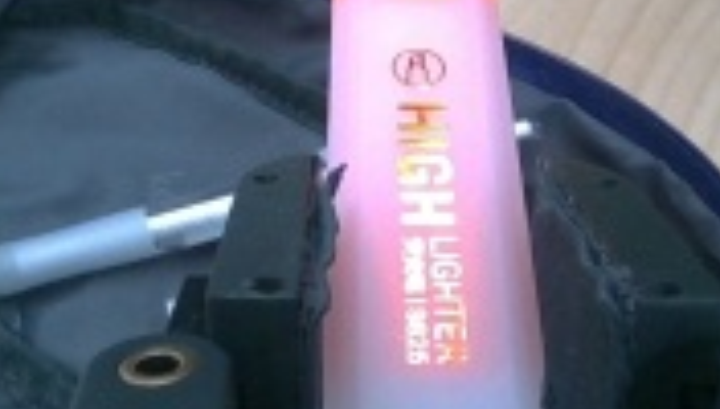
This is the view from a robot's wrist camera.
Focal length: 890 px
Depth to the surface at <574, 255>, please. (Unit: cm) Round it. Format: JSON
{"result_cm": 9}

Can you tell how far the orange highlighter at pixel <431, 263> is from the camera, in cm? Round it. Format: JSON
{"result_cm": 11}

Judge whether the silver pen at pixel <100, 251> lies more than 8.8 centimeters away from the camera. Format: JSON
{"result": true}

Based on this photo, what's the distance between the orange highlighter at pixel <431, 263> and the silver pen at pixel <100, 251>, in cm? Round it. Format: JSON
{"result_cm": 12}

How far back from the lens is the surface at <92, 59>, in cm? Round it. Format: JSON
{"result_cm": 23}

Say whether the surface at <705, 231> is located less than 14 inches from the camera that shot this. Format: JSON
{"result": true}

